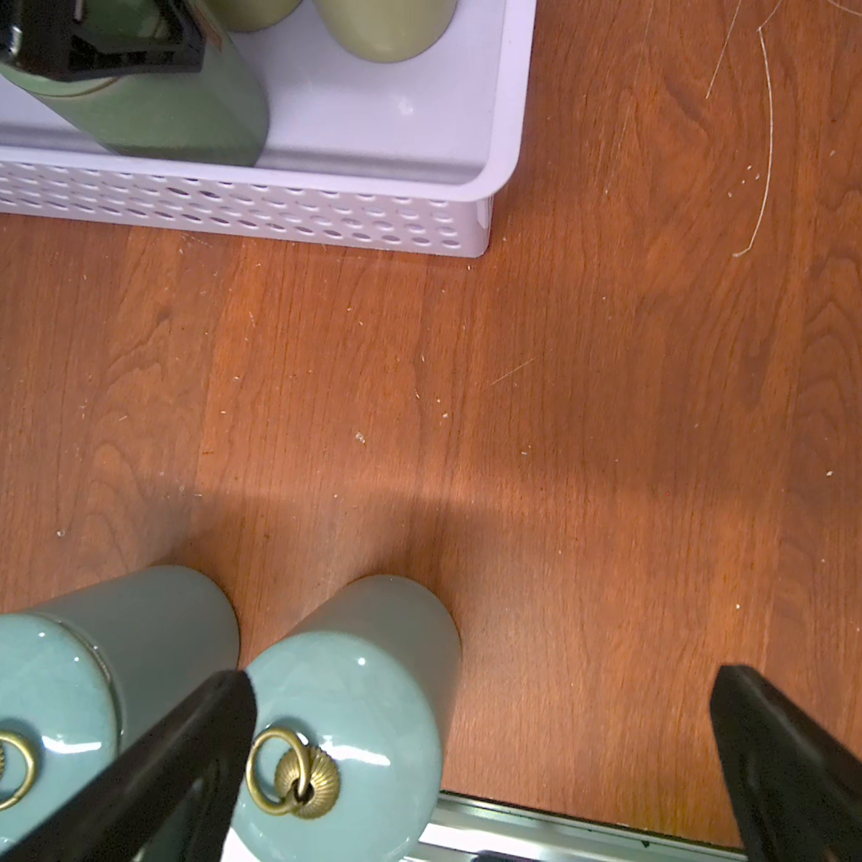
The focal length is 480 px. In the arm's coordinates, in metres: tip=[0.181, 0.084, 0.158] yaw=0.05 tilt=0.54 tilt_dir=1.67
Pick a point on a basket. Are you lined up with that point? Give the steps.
Basket: pixel (391, 148)
Going straight down, the gripper lands at: (499, 556)
Offset right in the picture ≈ -0.058 m
Offset up in the picture ≈ 0.198 m
Picture right, in the arm's axes = (cos(yaw), sin(yaw)) = (cos(0.05), sin(0.05)) = (0.999, 0.050)
Picture up, in the arm's axes = (-sin(yaw), cos(yaw)) = (-0.050, 0.999)
Move = offset right × picture right + offset up × picture up = -0.058 × (0.999, 0.050) + 0.198 × (-0.050, 0.999) = (-0.068, 0.195) m
Goal = tip + move = (0.181, 0.084) + (-0.068, 0.195) = (0.113, 0.279) m
Length of the move = √((-0.068)² + 0.195²) = 0.207 m
Lined up (within 0.02 m)? 0.207 ≥ 0.02, so no
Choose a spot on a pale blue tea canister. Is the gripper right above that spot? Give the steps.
Pale blue tea canister: pixel (51, 684)
Going straight down, the gripper lands at: (499, 556)
Offset right in the picture ≈ -0.149 m
Offset up in the picture ≈ -0.028 m
Picture right, in the arm's axes = (cos(yaw), sin(yaw)) = (cos(0.05), sin(0.05)) = (0.999, 0.050)
Picture up, in the arm's axes = (-sin(yaw), cos(yaw)) = (-0.050, 0.999)
Move = offset right × picture right + offset up × picture up = -0.149 × (0.999, 0.050) + (-0.028) × (-0.050, 0.999) = (-0.147, -0.035) m
Goal = tip + move = (0.181, 0.084) + (-0.147, -0.035) = (0.034, 0.049) m
Length of the move = √((-0.147)² + (-0.035)²) = 0.151 m
Lined up (within 0.02 m)? 0.151 ≥ 0.02, so no
